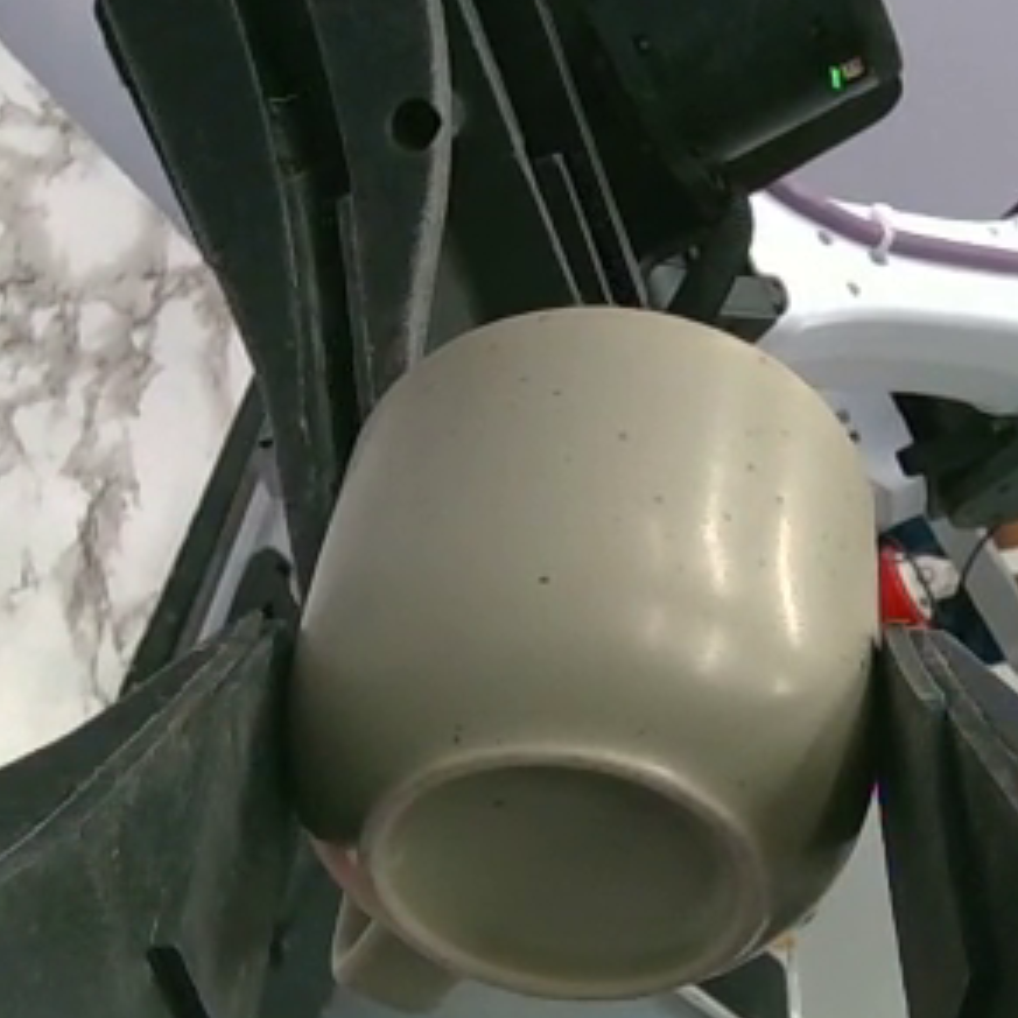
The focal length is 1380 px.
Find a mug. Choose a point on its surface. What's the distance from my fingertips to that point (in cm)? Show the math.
Where the fingertips would meet: pixel (586, 660), depth: about 14.9 cm
Mug: pixel (578, 687), depth: about 11.8 cm
Ahead = object depth - fingertip depth = 11.8 - 14.9 = -3.1 cm
Right of the fingertips: about 0.1 cm
Down from the fingertips: about -0.2 cm
Total distance = sqrt(ahead^2 + right^2 + down^2) = sqrt((-3.1)^2 + 0.1^2 + (-0.2)^2) = 3.1 cm
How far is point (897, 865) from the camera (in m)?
0.13
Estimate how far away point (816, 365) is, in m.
0.45
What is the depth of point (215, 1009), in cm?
11.4
